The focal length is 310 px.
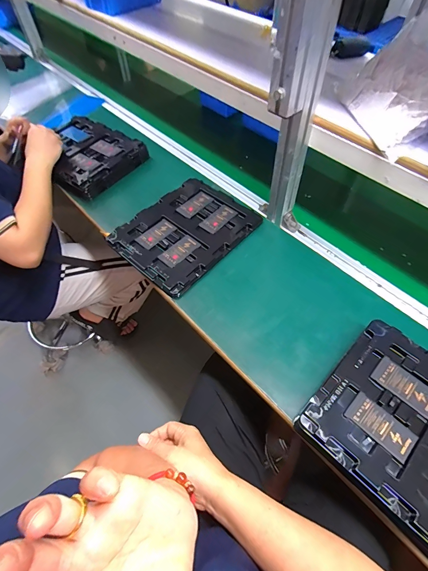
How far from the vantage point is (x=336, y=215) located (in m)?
0.946

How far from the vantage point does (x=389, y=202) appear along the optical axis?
2.836ft

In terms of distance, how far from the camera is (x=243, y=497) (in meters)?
0.346

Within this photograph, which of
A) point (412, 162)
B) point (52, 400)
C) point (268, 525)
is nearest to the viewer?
point (268, 525)

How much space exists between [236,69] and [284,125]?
75.7 cm

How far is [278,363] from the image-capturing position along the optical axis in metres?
0.520

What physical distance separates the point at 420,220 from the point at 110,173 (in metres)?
0.718

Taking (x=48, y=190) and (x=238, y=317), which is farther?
(x=48, y=190)

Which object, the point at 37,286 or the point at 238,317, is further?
the point at 37,286

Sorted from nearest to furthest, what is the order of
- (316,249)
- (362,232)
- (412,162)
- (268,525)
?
(268,525)
(412,162)
(316,249)
(362,232)

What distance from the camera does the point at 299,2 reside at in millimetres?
373

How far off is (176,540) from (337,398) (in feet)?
1.003

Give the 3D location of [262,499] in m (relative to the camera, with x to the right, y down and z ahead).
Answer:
(0.055, 0.242, 0.348)

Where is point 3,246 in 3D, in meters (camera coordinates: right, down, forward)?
(-0.429, -0.080, 0.626)

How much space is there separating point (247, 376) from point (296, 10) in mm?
512

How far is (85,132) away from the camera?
0.860 meters

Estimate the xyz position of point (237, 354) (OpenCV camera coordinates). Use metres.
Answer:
(0.041, 0.120, 0.537)

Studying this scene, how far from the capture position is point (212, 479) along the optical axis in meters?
0.355

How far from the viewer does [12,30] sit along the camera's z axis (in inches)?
53.30

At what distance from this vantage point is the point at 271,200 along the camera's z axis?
66.4cm

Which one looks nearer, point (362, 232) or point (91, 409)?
point (362, 232)

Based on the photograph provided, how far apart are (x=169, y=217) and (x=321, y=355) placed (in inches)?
16.98

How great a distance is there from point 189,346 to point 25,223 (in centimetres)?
78.5
